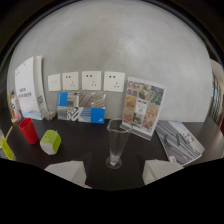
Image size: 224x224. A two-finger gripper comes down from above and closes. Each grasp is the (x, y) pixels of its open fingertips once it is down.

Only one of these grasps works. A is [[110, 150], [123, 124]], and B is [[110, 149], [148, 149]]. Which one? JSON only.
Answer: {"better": "A", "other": "slips"}

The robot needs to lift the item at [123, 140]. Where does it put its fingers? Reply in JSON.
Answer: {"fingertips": [[101, 133], [135, 136]]}

